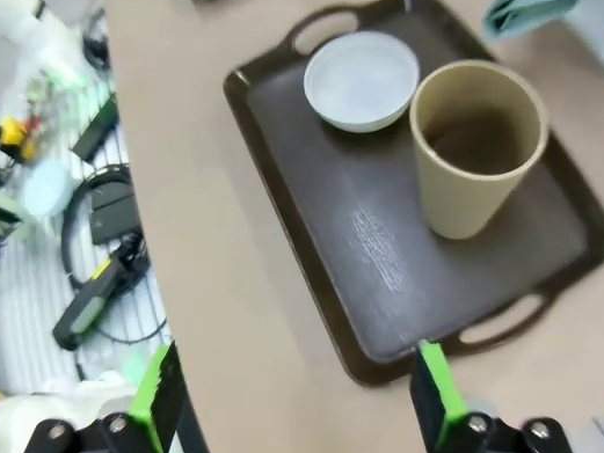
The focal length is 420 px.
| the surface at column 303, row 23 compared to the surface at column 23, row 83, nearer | surface at column 303, row 23 |
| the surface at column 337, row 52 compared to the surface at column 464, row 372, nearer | surface at column 464, row 372 |
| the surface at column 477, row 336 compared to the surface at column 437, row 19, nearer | surface at column 477, row 336 |
